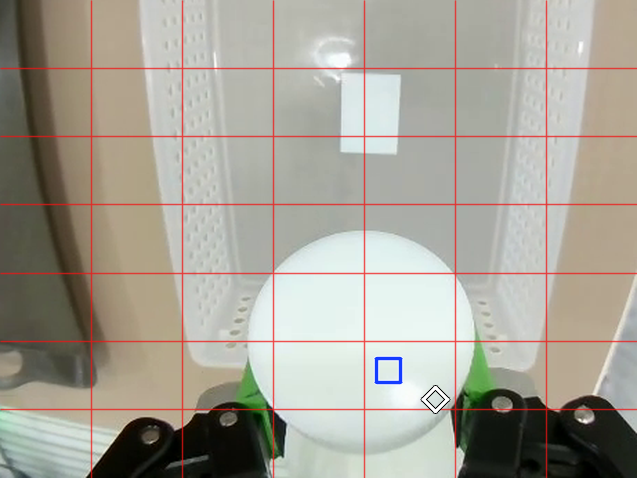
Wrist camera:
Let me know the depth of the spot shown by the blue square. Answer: 11.0 centimetres
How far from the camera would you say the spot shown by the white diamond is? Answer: 10.8 centimetres
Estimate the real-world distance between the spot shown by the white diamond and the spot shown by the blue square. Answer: 1.3 centimetres
